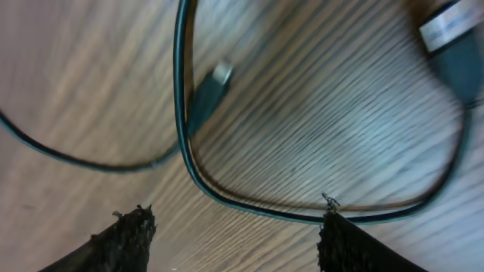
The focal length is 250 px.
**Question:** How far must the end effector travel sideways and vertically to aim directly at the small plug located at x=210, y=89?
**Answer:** 14 mm left, then 42 mm up.

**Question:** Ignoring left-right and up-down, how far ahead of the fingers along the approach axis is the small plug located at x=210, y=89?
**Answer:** About 43 mm.

